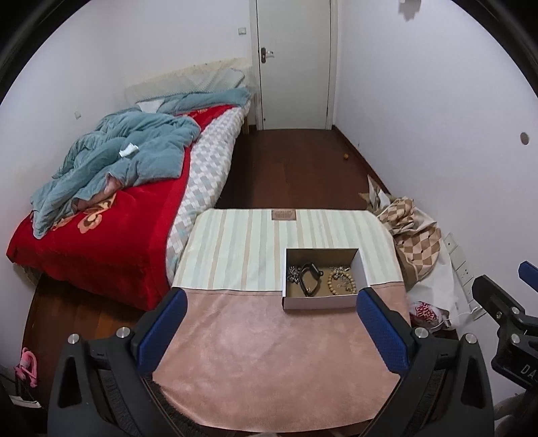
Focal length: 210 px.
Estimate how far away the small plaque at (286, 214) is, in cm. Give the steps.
True span ≈ 7.5 cm
Endpoints: (271, 214), (296, 214)
Span in the image = 296 − 271 = 25 px
Depth = focal length × true span / span in the image = 210 × 7.5 / 25 = 63.0 cm
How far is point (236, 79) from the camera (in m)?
1.72
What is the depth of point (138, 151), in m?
0.74
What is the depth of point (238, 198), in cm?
141.7
